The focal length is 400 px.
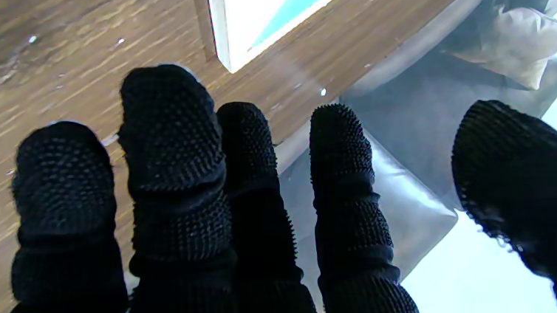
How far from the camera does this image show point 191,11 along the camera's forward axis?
158mm

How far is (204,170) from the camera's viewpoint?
7.2cm

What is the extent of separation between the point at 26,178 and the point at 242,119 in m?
0.056

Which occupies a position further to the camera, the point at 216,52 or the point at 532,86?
the point at 532,86

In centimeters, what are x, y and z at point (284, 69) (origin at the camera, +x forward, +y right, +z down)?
(29.1, 0.4, -6.4)

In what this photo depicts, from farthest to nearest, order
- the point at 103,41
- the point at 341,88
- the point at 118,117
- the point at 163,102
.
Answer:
the point at 341,88, the point at 118,117, the point at 103,41, the point at 163,102

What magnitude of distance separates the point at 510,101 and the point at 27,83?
64.7 centimetres

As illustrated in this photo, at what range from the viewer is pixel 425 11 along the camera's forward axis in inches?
20.03

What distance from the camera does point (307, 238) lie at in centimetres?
48.9

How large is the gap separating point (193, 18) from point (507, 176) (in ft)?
0.435

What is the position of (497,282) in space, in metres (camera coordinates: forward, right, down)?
(0.503, 0.258, 0.149)

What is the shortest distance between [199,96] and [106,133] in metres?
0.127

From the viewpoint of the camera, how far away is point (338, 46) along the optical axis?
1.141 ft

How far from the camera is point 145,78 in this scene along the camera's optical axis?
2.78 inches

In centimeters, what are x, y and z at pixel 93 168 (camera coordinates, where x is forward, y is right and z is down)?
(7.5, -3.6, 0.2)

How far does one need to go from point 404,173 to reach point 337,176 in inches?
16.23

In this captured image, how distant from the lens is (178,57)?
17.7cm

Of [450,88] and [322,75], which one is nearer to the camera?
[322,75]

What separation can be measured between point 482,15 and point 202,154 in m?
0.713

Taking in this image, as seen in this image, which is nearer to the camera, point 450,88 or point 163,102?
point 163,102

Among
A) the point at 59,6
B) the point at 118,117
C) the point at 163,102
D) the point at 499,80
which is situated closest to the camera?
the point at 163,102

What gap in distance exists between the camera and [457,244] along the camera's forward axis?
513 mm

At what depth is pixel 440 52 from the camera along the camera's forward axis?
615 millimetres
